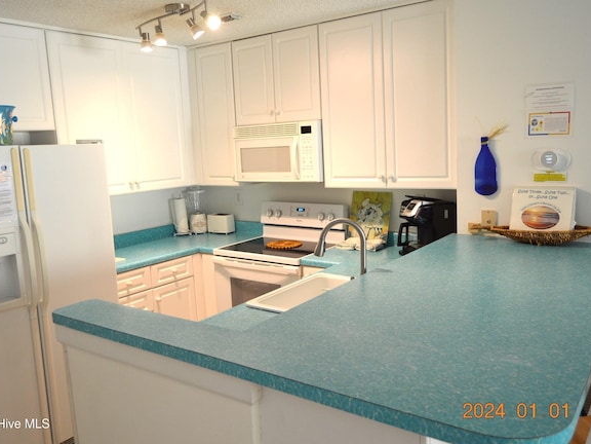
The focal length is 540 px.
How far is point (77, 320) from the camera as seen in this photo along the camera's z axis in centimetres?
161

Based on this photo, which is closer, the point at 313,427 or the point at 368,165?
the point at 313,427

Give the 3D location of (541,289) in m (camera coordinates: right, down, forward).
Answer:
(0.81, 0.22, 1.81)

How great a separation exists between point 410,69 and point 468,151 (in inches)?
23.4

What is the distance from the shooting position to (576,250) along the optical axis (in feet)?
7.69

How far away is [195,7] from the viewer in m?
2.70

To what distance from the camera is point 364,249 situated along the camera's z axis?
2187mm

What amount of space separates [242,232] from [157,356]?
278cm

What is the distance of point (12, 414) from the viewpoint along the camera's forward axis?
8.69 ft

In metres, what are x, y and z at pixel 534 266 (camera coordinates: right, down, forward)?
(0.92, 0.17, 2.11)

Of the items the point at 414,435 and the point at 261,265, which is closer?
the point at 414,435

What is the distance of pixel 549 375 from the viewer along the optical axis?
1.17 meters

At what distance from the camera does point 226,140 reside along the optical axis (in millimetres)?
3802

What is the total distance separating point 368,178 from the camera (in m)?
3.24

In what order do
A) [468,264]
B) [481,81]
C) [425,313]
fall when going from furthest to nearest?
[481,81] > [468,264] > [425,313]

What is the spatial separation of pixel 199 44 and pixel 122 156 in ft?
3.22

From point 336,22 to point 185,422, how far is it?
99.6 inches

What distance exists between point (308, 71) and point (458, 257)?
5.30 feet

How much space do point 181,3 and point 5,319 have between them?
5.85 feet

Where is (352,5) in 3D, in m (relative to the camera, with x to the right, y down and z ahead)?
(0.31, -1.18, 2.97)

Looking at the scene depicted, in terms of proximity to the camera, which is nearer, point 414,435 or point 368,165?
point 414,435

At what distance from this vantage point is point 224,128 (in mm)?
3796

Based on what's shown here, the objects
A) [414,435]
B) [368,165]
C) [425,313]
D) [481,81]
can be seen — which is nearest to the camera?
[414,435]
